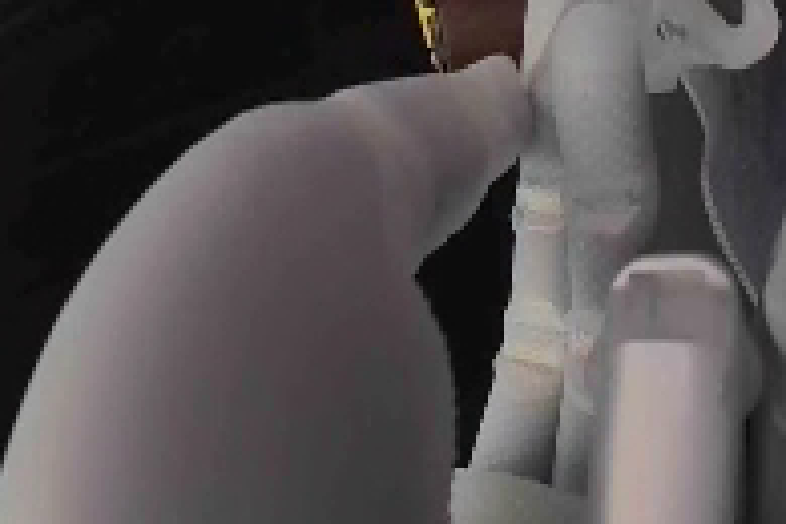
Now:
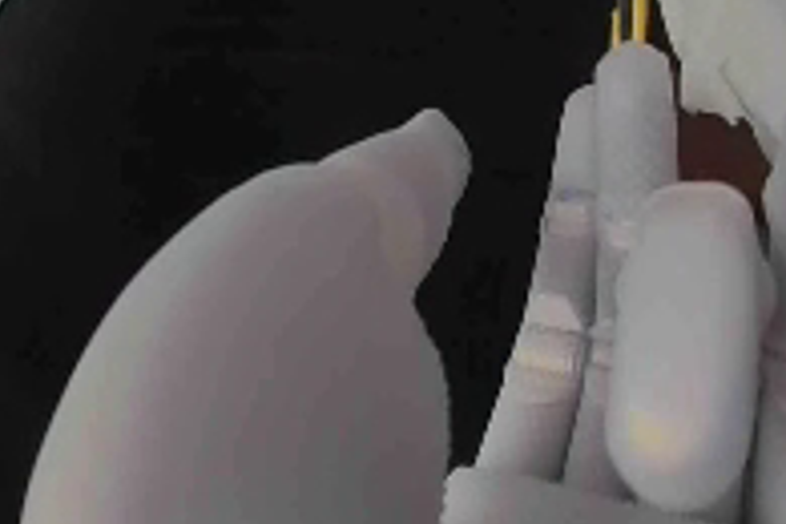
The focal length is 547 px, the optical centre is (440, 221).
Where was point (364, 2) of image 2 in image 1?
[206, 48]
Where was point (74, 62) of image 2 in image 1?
out of view
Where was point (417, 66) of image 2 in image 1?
[267, 87]
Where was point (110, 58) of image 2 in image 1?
out of view
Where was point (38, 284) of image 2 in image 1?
out of view
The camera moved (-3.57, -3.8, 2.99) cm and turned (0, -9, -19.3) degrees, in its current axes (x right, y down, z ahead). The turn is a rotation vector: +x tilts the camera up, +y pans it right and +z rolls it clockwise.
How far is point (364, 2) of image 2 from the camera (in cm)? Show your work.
Match in image 1: (206, 48)
Lens distortion: too large to triangulate
Depth ≈ 90.5 cm
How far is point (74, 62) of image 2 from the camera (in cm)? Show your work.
Match in image 1: out of view, so can't triangulate
Depth ≈ 91.6 cm
